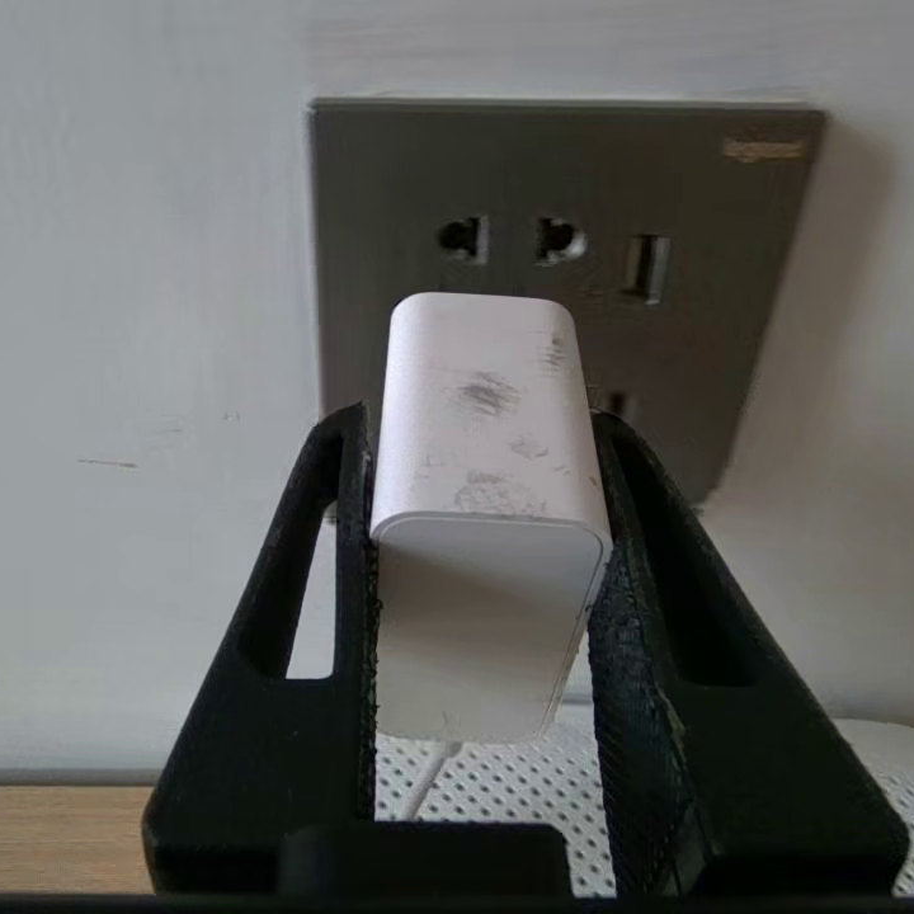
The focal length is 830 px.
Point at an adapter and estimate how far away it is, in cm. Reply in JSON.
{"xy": [477, 557], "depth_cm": 9.7}
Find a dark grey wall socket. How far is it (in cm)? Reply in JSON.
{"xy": [566, 189], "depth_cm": 13.9}
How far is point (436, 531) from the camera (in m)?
0.094
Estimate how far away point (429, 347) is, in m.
0.110
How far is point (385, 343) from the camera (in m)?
0.155
